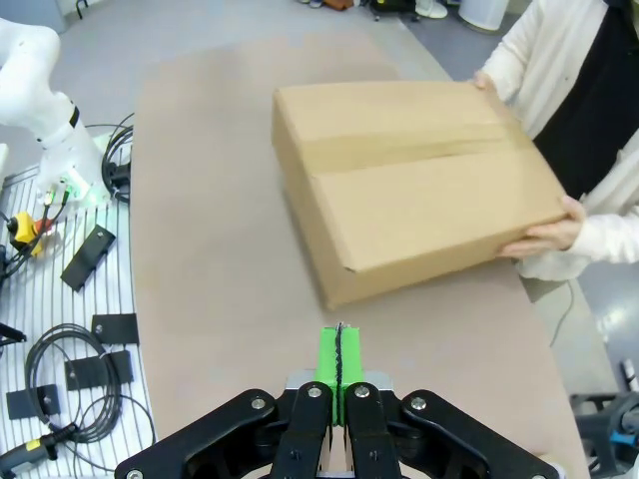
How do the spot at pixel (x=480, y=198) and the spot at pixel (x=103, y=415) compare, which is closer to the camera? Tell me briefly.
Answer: The spot at pixel (x=480, y=198).
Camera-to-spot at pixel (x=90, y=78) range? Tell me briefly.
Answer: About 2040 millimeters.
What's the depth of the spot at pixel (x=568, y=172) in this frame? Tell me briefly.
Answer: Its depth is about 483 millimeters.
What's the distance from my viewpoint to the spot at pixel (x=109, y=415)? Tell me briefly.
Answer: 527 millimeters, roughly.
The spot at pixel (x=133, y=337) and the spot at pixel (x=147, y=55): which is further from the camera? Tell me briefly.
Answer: My answer is the spot at pixel (x=147, y=55).
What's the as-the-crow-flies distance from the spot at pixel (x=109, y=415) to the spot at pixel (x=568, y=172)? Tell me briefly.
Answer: About 894 millimeters.
